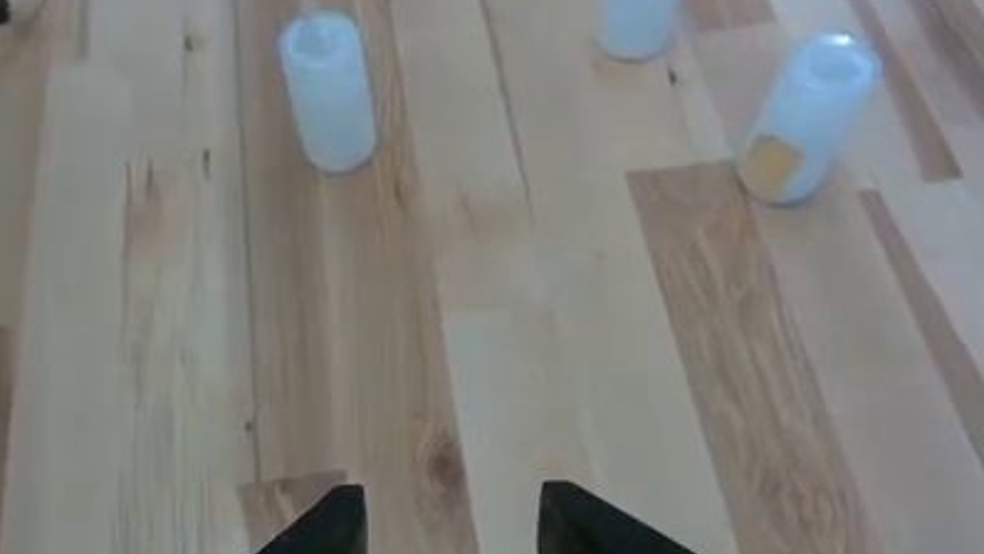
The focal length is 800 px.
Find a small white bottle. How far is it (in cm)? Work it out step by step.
Location: (829, 77)
Edges: (770, 97), (845, 139)
Apparent size = sqrt((845 - 770)^2 + (139 - 97)^2) = 86 px
Real size: about 3.1 cm
Distance from the camera = focal length * real size / apparent size = 800 * 3.1 / 86 = 28.8 cm
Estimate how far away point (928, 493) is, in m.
0.276
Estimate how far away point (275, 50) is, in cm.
39.3
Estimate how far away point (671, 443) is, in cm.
29.1
